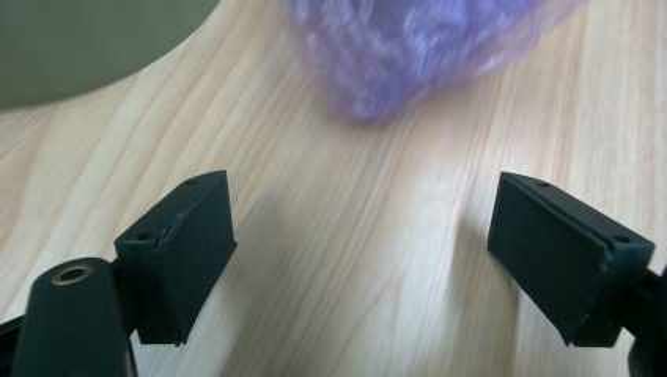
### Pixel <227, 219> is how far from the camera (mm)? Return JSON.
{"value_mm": 88}

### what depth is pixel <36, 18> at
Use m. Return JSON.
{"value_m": 0.10}

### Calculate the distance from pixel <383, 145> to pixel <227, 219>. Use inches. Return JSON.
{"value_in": 2}

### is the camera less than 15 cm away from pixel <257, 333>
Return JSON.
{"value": true}

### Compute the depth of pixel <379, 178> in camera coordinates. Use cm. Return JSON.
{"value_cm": 11}

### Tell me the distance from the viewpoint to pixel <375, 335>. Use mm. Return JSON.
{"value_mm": 92}

